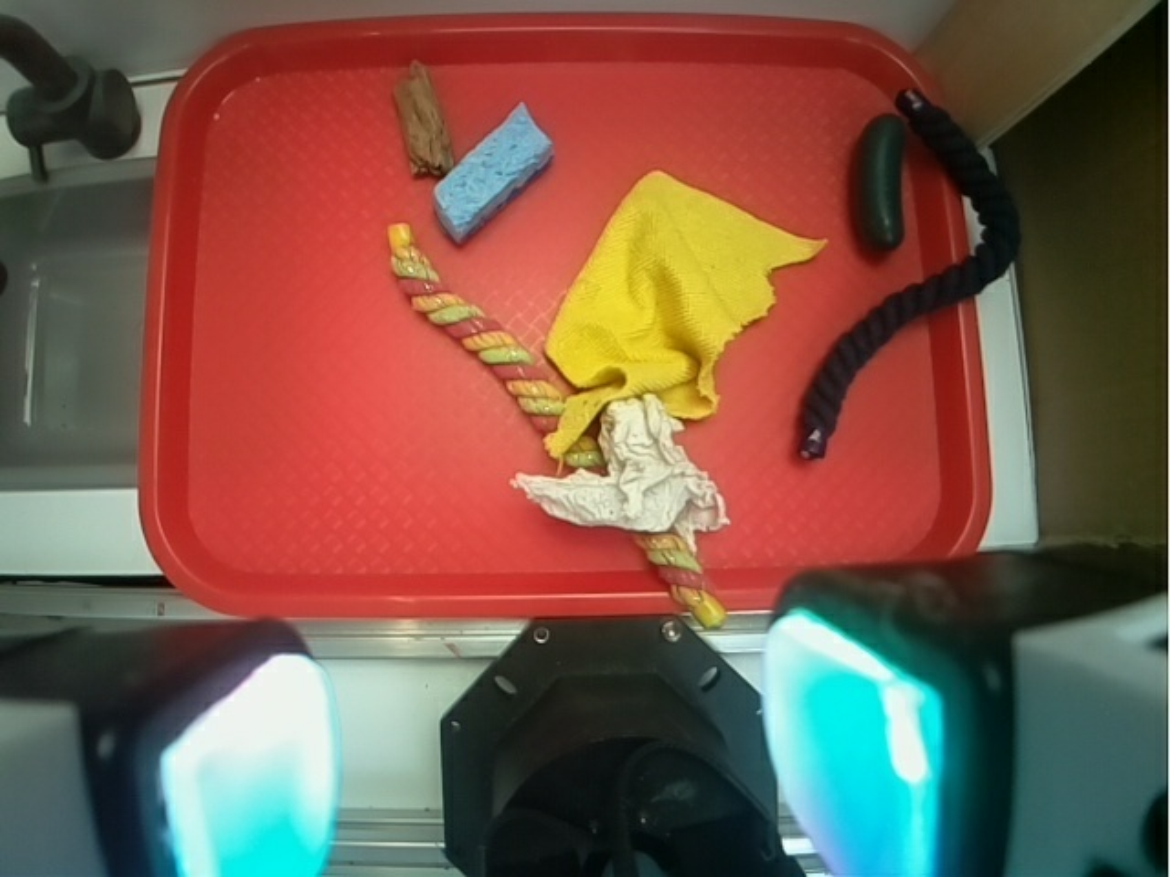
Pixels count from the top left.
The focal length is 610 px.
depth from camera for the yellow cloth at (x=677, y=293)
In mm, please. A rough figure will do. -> The depth of the yellow cloth at (x=677, y=293) is 273 millimeters.
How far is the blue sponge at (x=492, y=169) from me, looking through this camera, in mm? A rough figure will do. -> The distance between the lens and the blue sponge at (x=492, y=169) is 283 millimeters.
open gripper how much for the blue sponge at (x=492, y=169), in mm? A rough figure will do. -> The width of the blue sponge at (x=492, y=169) is 28 millimeters.
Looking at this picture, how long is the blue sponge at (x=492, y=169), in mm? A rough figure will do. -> Physically, the blue sponge at (x=492, y=169) is about 67 millimeters in length.
